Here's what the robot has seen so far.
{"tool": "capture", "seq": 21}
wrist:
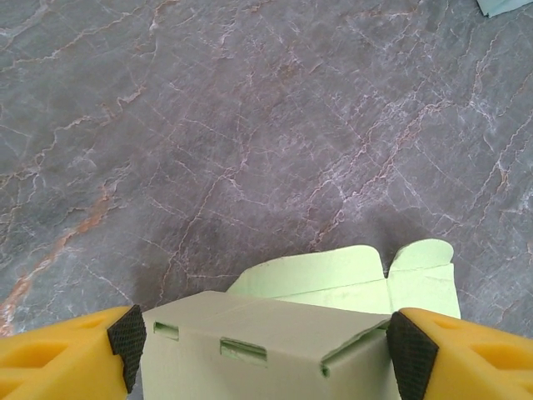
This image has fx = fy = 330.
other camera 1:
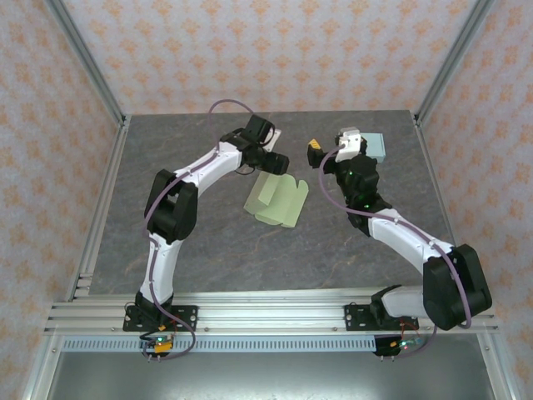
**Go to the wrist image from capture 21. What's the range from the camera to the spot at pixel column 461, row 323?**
Close to 7.7 cm.

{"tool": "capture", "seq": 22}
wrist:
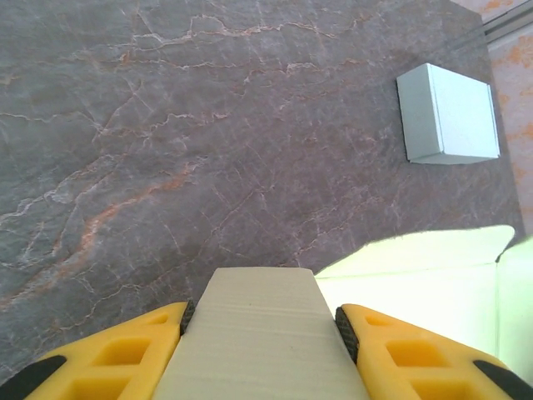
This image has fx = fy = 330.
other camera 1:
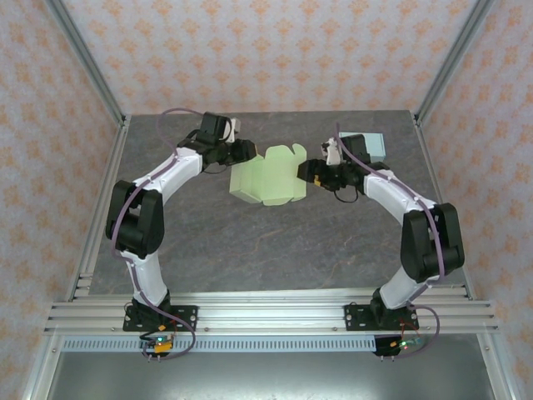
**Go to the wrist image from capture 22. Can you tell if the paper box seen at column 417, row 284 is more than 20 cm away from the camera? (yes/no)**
yes

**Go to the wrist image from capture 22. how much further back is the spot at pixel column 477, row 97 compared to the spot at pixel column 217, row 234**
About 17.6 cm.

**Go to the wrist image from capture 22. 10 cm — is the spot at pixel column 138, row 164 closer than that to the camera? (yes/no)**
no

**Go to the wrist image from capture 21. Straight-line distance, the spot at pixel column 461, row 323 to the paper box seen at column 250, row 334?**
It's about 5.5 cm.

